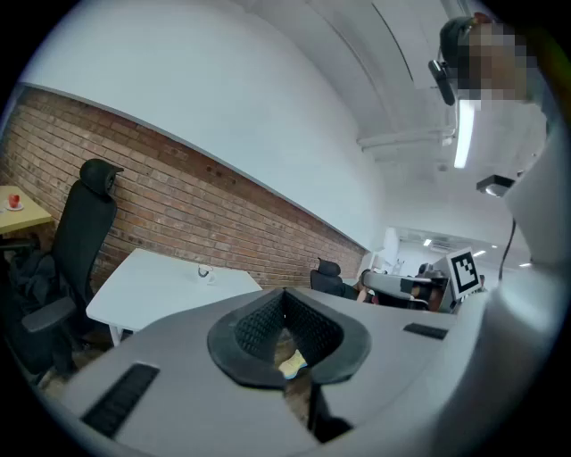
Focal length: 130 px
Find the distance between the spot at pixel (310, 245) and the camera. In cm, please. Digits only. 152.2
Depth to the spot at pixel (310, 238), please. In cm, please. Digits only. 149.4
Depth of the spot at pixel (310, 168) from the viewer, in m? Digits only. 1.125
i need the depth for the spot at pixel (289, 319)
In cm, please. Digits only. 9.5
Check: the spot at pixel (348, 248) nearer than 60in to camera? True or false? false
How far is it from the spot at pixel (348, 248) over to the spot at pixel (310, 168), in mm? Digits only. 1661
